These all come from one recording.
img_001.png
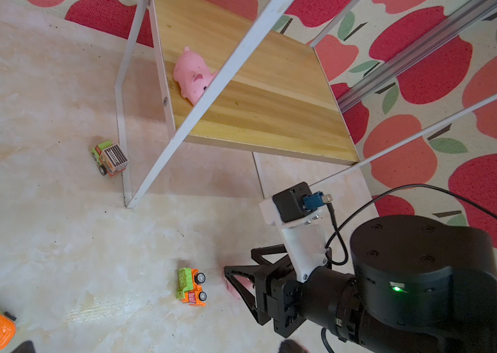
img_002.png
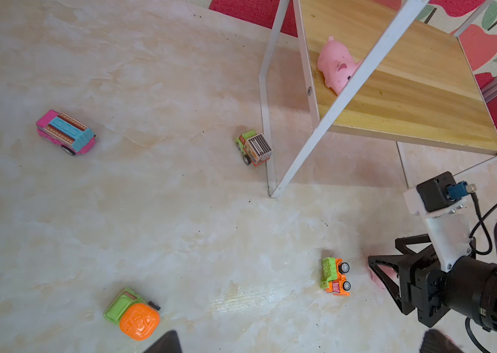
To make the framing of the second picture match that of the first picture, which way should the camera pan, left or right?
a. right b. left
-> a
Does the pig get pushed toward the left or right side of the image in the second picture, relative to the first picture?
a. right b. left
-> a
